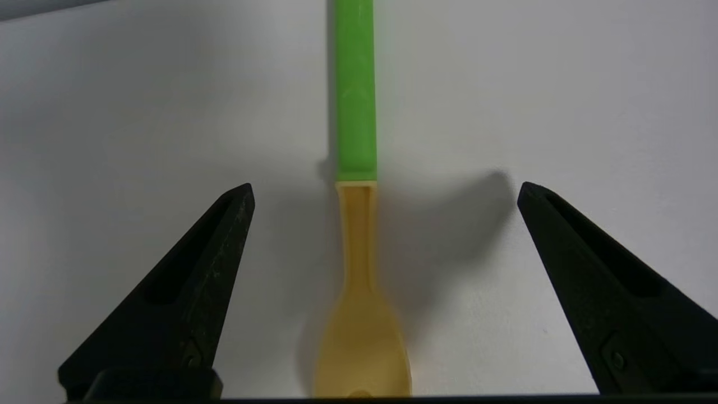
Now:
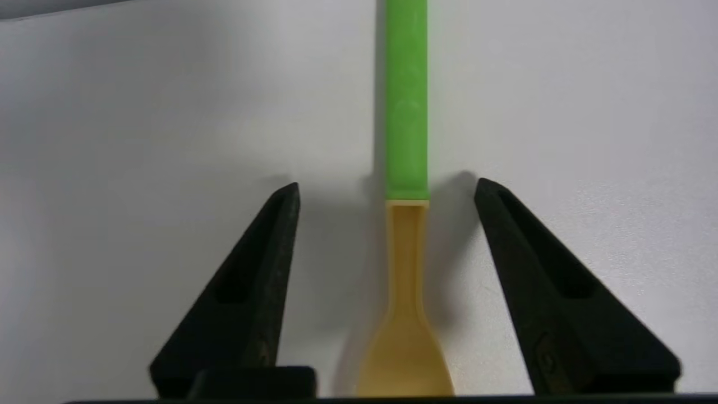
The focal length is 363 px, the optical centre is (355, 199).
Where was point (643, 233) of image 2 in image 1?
hidden
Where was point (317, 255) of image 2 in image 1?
[277, 236]
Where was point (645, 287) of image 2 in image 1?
hidden
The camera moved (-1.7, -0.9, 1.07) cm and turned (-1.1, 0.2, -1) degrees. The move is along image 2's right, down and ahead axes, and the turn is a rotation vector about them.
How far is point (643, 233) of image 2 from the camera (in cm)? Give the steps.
Same point in image 1: hidden, so can't triangulate
Estimated depth ≈ 12.1 cm
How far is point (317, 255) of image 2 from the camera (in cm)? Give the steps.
Same point in image 1: (277, 236)
Lens distortion: small
With the camera's turn undone = (277, 236) rotated by (1.1, -0.2, 1) degrees = (275, 228)
Disparity in x = 275 - 317 = -42 px
Pixels from centre = 275 - 355 = -80 px
Depth = (focal length · move right - pixels from centre · move ahead) / disparity = (363 · (-1.7) - (-80) · 1.07) / (-42) = (-617.1 - (-85.6)) / (-42) = -531.5 / (-42) = 12.7 cm
